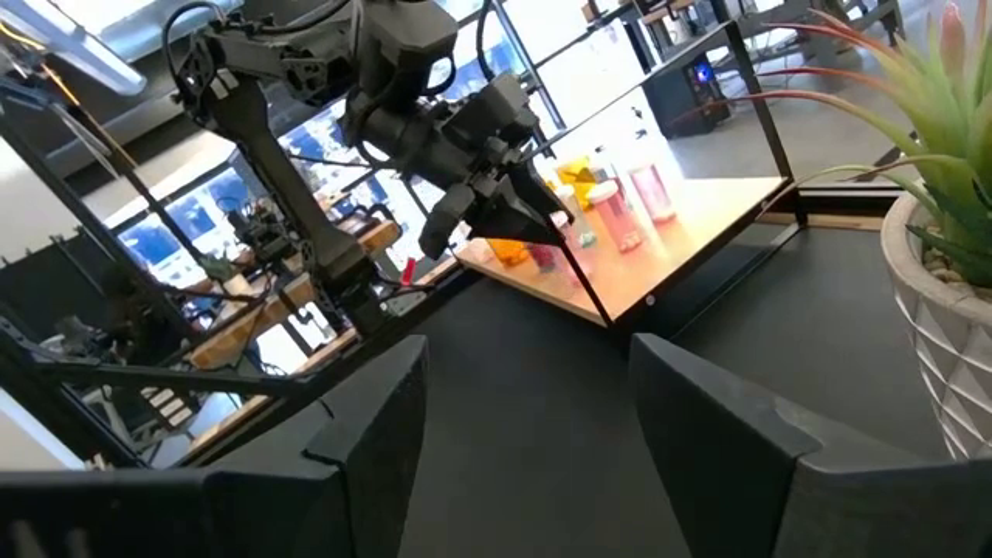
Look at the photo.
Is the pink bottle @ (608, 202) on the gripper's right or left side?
Right

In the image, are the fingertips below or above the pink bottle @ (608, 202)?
Below

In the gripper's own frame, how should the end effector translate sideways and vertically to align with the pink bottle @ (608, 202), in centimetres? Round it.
Right 11 centimeters; down 6 centimeters

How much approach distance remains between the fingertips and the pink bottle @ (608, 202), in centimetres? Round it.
41 centimeters

